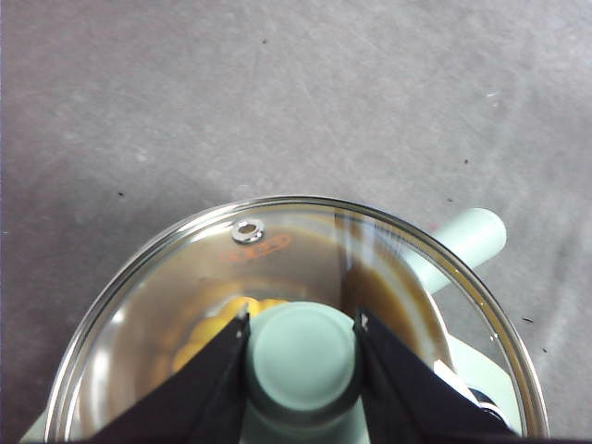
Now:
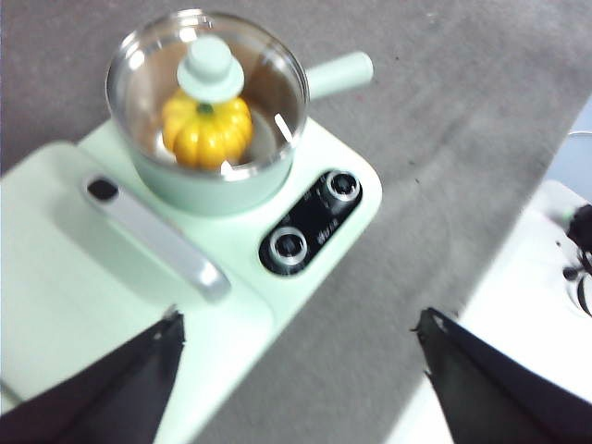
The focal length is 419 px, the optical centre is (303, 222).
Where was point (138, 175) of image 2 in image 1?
out of view
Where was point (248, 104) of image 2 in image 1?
hidden
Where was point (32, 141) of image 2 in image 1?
out of view
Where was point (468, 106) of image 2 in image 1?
[572, 218]
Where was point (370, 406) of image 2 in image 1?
out of view
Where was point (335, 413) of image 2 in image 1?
out of view
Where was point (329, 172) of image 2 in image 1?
hidden
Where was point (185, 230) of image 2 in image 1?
out of view
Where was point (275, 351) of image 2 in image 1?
out of view
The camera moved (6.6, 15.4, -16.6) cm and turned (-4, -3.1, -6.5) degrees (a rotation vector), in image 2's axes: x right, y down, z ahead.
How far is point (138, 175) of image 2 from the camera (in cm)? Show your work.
In image 1: out of view, so can't triangulate
Depth by eye ≈ 39.3 cm
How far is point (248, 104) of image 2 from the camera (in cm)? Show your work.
In image 1: hidden, so can't triangulate
Depth by eye ≈ 38.4 cm
